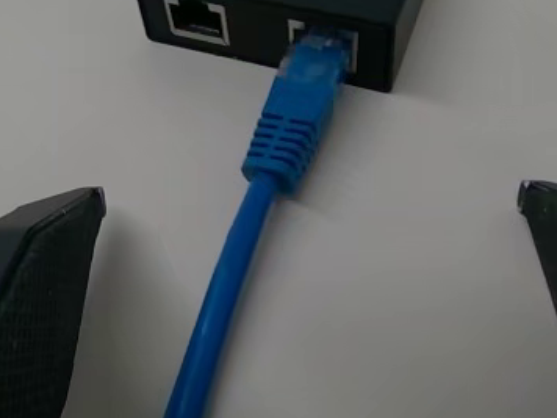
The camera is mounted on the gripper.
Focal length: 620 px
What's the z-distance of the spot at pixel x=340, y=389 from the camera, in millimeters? 93
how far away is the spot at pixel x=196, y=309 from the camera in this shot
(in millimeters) 100
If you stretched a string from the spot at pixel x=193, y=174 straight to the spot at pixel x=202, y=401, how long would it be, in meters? 0.042
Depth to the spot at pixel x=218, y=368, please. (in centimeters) 9.5
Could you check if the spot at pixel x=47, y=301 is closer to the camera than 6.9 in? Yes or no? Yes.
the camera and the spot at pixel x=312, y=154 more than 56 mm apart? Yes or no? Yes.
